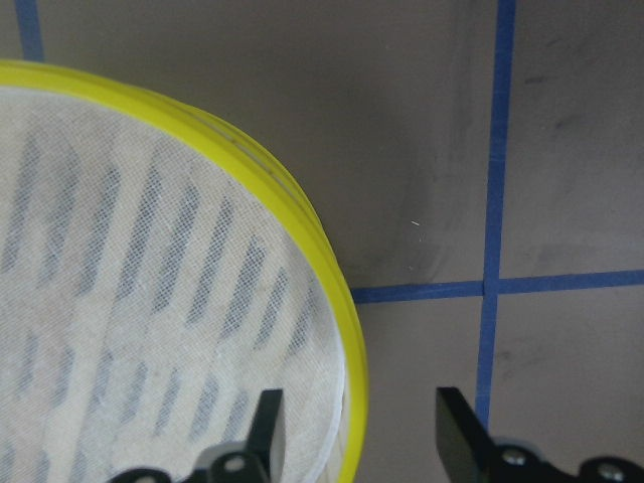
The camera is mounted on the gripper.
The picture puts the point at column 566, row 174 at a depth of 11 inches.
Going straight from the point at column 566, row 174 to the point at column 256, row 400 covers 8 inches.
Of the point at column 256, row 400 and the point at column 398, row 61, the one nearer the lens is the point at column 256, row 400.
